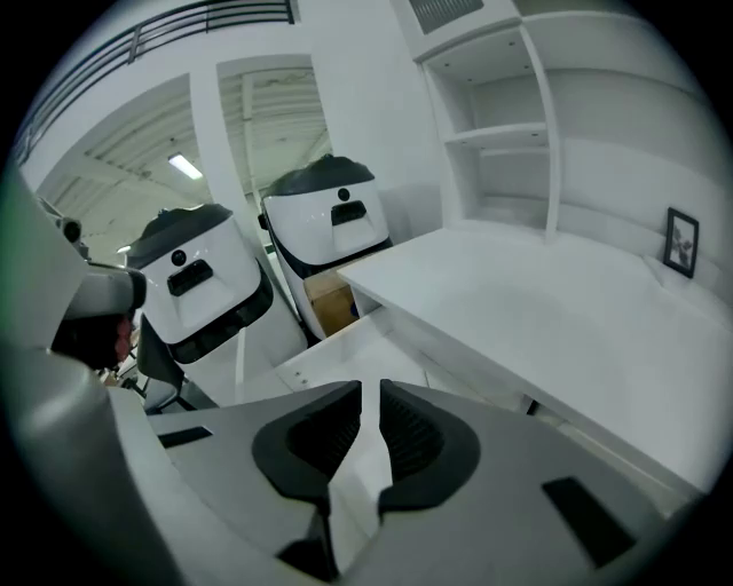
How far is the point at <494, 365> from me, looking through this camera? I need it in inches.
5.1 inches.
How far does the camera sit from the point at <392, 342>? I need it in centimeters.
42.5 centimeters.
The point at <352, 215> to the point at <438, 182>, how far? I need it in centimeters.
42.5 centimeters.
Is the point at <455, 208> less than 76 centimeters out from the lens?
Yes.
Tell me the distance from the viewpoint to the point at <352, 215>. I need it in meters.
0.723 meters.
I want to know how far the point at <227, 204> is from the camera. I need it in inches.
37.3 inches.
